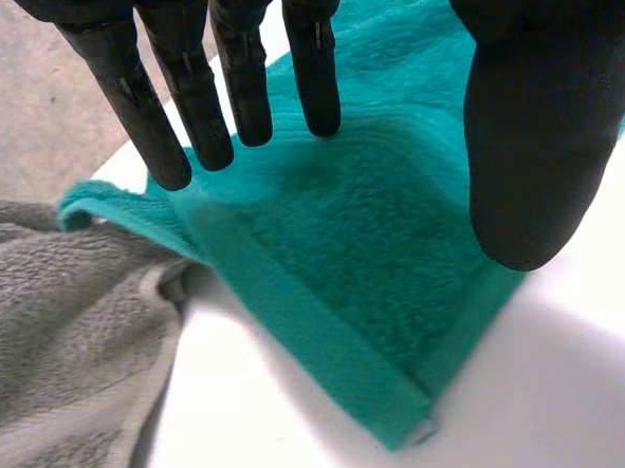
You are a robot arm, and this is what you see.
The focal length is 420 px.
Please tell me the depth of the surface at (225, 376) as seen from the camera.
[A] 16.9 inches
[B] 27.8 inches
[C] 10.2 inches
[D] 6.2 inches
D

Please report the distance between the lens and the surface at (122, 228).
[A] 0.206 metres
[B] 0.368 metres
A

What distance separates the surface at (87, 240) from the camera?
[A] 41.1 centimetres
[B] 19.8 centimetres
B

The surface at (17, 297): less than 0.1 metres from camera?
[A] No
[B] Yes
A

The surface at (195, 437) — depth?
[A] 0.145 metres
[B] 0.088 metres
A

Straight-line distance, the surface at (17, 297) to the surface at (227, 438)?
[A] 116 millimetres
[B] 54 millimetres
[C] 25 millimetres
A

